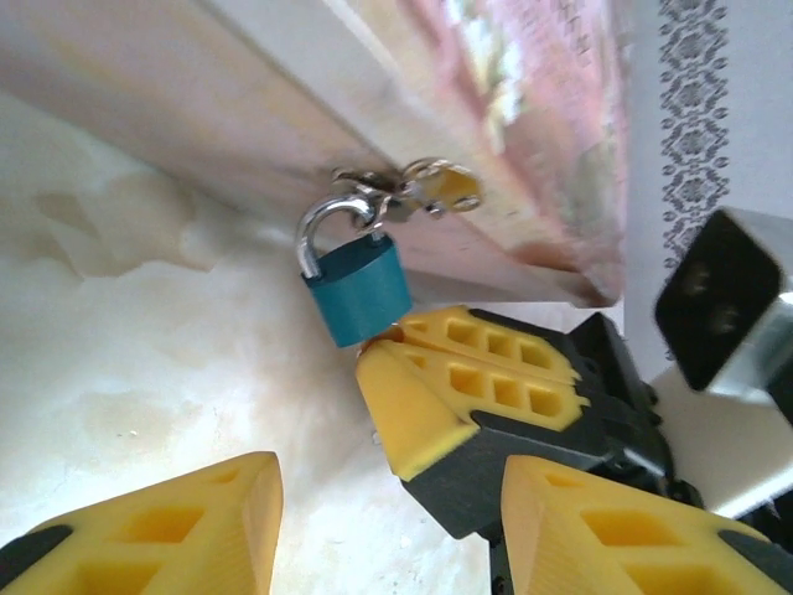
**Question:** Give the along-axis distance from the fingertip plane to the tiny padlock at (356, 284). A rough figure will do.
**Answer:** 38 mm

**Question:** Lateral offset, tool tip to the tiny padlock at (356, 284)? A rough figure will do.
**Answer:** left 9 mm

